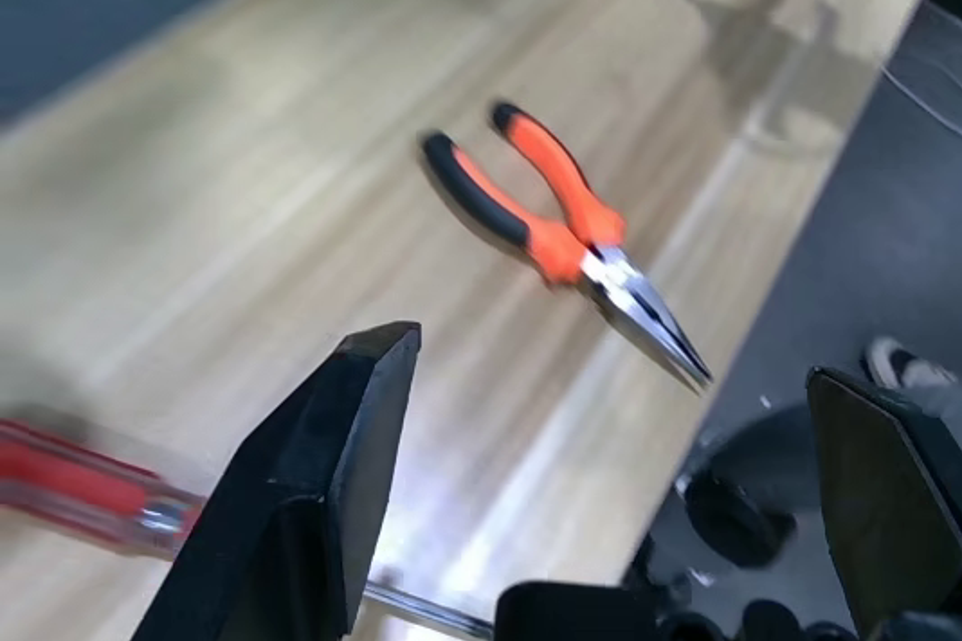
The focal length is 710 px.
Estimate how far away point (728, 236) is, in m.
0.350
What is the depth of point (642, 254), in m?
0.333
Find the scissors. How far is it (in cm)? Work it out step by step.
Location: (573, 251)
Edges: (547, 280), (616, 211)
Size in the image = sqrt((616 - 547)**2 + (280 - 211)**2) = 98 px
Physical size ~ 4.6 cm
Depth = focal length * physical size / size in the image = 710 * 4.6 / 98 = 33.3 cm
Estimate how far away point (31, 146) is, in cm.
28.6
